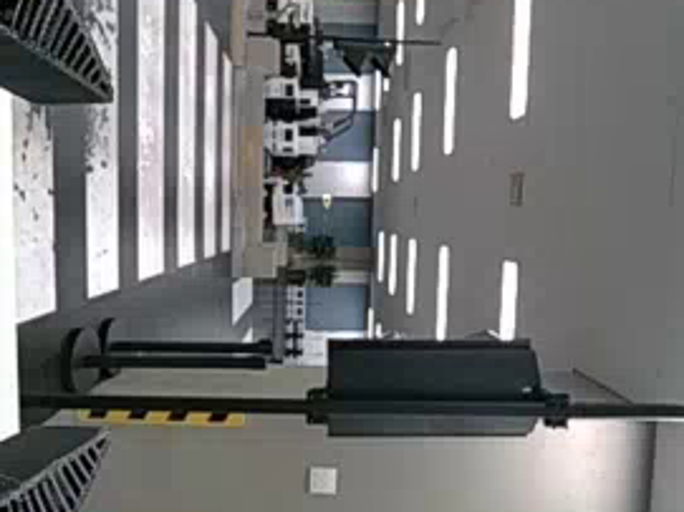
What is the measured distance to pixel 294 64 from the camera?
9.169 m

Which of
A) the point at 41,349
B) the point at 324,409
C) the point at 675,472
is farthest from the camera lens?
the point at 675,472

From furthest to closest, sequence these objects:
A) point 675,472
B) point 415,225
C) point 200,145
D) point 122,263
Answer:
point 415,225 > point 200,145 > point 122,263 > point 675,472

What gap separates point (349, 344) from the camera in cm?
185.1

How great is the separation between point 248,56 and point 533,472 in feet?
18.890

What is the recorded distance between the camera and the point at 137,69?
321.6 cm

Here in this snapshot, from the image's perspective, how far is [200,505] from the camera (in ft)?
8.137

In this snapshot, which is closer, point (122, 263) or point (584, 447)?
point (584, 447)

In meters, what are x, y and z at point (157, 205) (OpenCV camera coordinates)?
(-1.251, -0.343, 3.643)

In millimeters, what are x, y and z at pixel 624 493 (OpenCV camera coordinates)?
(1318, 1113, 2588)

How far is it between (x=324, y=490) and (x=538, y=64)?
3354mm

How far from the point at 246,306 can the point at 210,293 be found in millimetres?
2320

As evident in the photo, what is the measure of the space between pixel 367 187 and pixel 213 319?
682.7cm

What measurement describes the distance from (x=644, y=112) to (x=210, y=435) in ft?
8.523

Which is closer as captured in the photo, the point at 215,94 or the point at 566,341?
the point at 566,341

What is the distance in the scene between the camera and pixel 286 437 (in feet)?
8.209

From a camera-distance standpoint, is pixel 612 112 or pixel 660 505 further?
pixel 612 112

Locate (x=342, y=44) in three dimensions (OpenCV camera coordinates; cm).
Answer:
(-1.1, -259.1, 670.2)

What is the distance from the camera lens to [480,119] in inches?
217.71

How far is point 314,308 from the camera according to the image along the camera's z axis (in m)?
12.130

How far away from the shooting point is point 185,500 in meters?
2.476

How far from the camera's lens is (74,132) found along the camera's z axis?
241.4 cm

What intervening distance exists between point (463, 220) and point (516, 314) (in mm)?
1879
